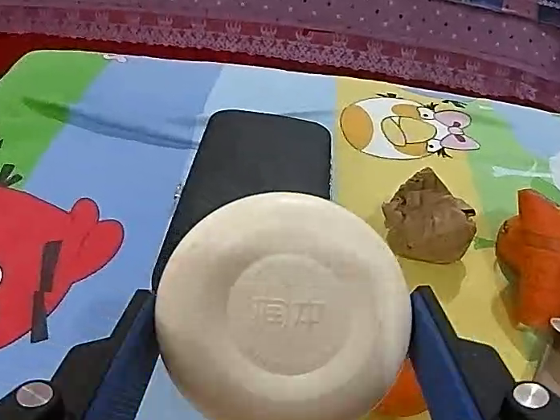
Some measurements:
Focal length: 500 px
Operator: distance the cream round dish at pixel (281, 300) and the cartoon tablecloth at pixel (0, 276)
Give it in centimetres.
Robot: ~18.4cm
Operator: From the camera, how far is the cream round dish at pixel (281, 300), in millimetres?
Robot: It's 105mm away.
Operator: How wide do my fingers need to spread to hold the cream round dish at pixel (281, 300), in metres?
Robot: 0.057m or so.
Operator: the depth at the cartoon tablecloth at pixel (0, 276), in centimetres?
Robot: 21.9cm.
